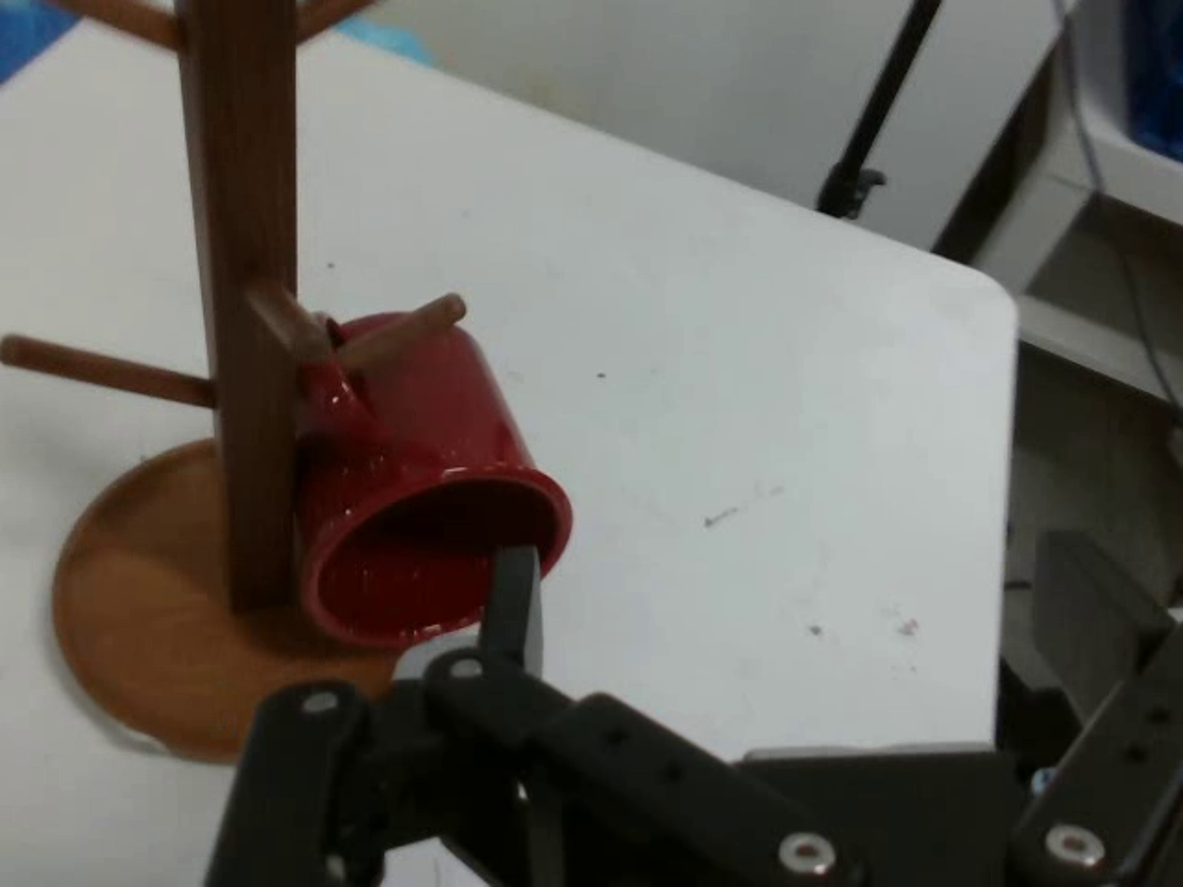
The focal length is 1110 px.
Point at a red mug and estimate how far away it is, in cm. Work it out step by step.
Pixel: (416, 472)
Edges: (298, 521), (531, 460)
Apparent span = √((531 − 298)² + (521 − 460)²) = 241 px
Real span ≈ 8.2 cm
Depth = focal length × real span ÷ apparent span = 1110 × 8.2 ÷ 241 = 37.8 cm
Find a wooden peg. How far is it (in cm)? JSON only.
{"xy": [23, 352], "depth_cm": 31.0}
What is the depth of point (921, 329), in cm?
67.1
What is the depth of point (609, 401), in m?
0.58
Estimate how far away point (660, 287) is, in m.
0.64
